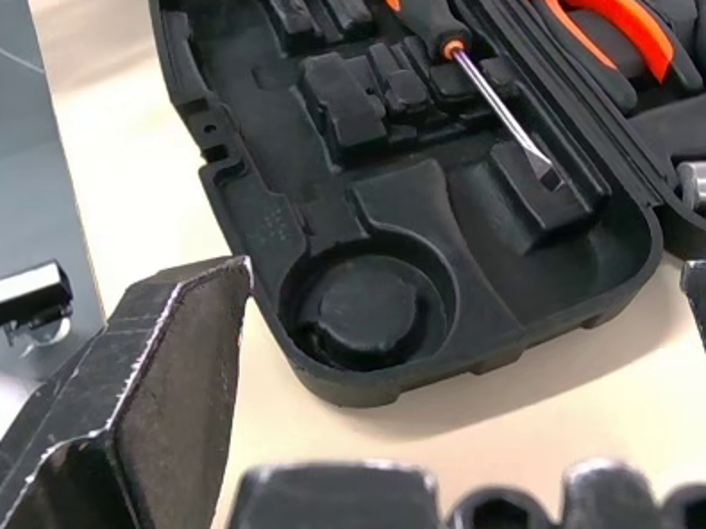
### Guess how far the spot at pixel (x=640, y=67) is from the lens. In inches, please. Digits only.
12

### Guess how far the spot at pixel (x=499, y=279) is from the lens. In inches, please. Digits only.
10

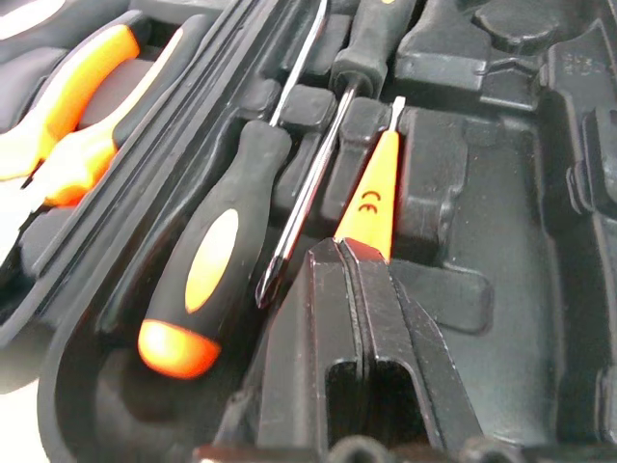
### Guess how far the spot at pixel (x=161, y=357) is from the lens. In inches, please. Digits only.
4

### Guess how far the spot at pixel (x=415, y=215) is from the lens. In inches, please. Digits only.
4

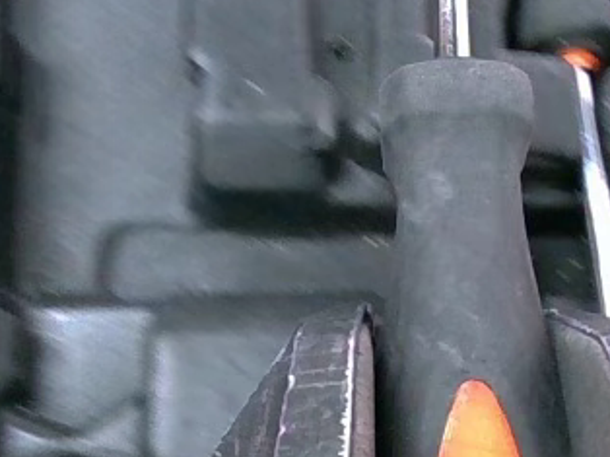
### Guess how far the spot at pixel (x=317, y=121) is from the lens. In inches, please. Digits only.
5

### Guess how far the spot at pixel (x=59, y=218) is from the lens. In inches, please. Digits only.
5

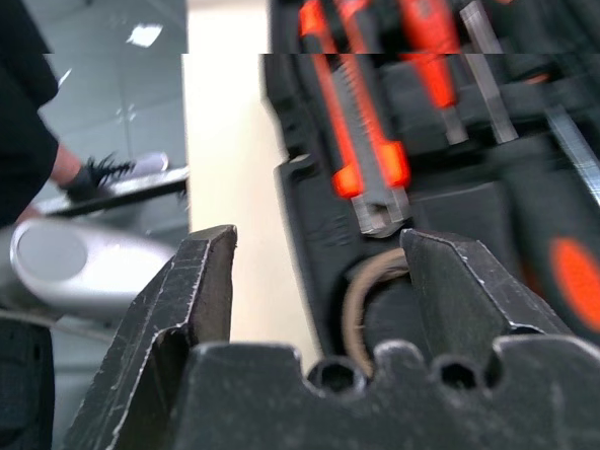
### Guess how far the spot at pixel (x=507, y=87) is from the lens. In inches, please. Digits only.
7

### Guess how far the spot at pixel (x=378, y=110) is from the lens. In inches, please. Digits only.
7

